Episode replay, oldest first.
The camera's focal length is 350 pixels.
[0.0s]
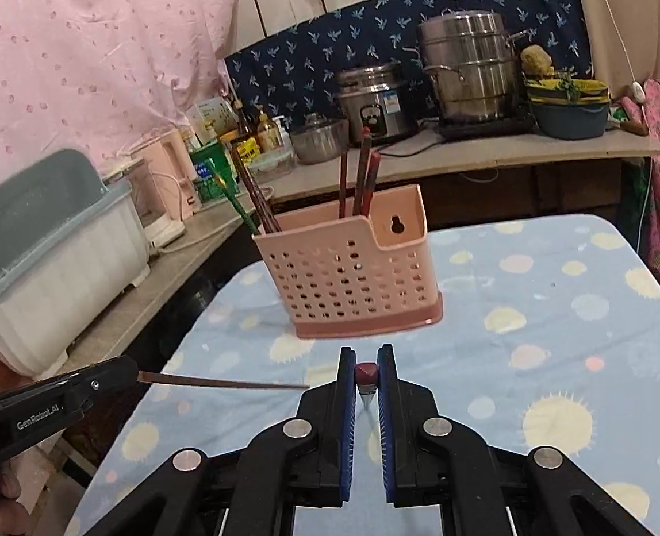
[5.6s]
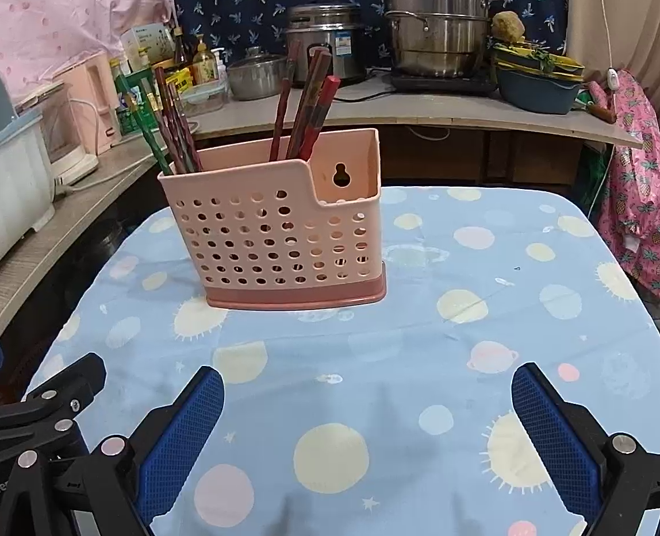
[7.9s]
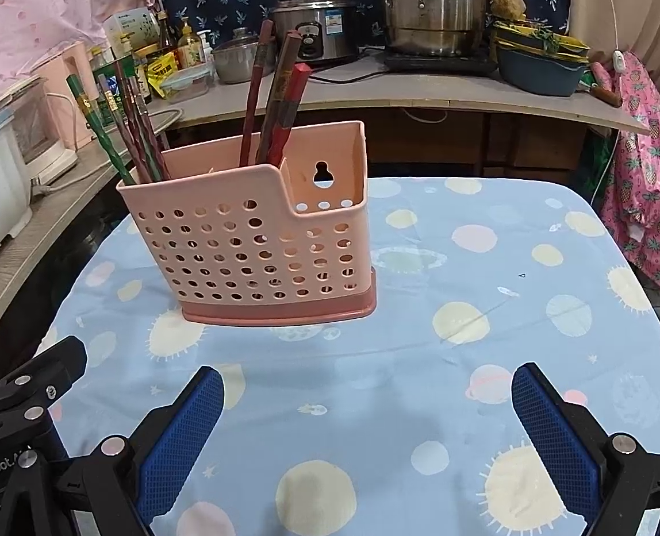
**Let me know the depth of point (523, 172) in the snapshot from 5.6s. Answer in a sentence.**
Point (523, 172) in the snapshot from 5.6s sits about 0.800 m away.

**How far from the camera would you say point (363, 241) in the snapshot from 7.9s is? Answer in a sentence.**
Its depth is about 0.255 m.

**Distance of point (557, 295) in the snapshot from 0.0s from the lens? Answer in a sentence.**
I'd say 0.350 m.

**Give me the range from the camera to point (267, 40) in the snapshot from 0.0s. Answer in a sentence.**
That's 1.226 m.

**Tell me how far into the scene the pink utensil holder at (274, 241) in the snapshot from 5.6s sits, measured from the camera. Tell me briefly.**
About 0.295 m from the camera.

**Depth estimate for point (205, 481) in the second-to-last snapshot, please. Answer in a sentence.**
It's roughly 0.214 m from the lens.

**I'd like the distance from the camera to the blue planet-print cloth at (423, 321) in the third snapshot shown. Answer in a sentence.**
It's roughly 0.283 m from the lens.

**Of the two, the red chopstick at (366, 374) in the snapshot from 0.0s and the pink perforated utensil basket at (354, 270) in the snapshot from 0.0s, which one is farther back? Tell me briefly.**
the pink perforated utensil basket

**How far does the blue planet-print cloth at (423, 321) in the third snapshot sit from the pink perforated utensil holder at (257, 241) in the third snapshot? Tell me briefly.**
Around 0.146 m, point to point.

